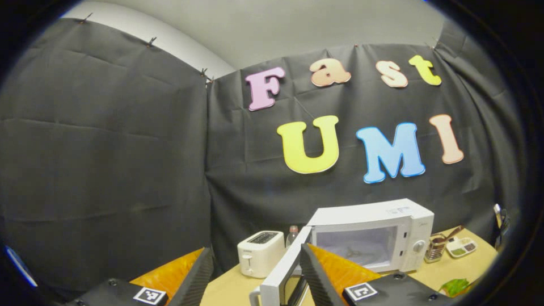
| distance from camera to the surface at (279, 130) | 105.4 centimetres |
| farthest of the surface at (365, 251) and the surface at (194, 160) | the surface at (194, 160) |
| camera range to the white toaster at pixel (260, 252) | 57.7 centimetres |
| est. distance the surface at (365, 251) to the white toaster at pixel (260, 252) | 41.0 centimetres |
| depth reading for the surface at (275, 290) | 21.5 centimetres |
